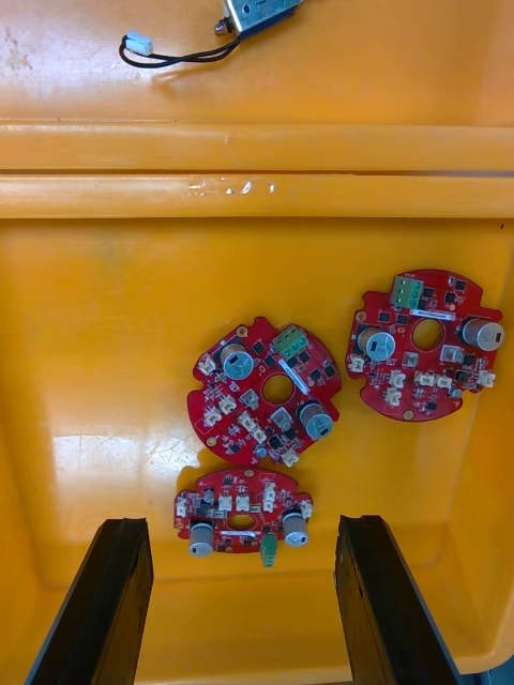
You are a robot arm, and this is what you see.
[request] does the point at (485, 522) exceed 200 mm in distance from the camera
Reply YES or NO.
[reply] YES.
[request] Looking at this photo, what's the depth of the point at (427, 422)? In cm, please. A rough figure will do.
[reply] 27 cm.
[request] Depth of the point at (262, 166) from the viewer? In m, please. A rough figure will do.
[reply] 0.15 m.
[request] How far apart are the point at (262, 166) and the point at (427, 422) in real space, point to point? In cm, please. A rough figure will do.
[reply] 20 cm.
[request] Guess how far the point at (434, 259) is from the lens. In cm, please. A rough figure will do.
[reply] 23 cm.
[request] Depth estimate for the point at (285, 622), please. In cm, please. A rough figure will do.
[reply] 29 cm.
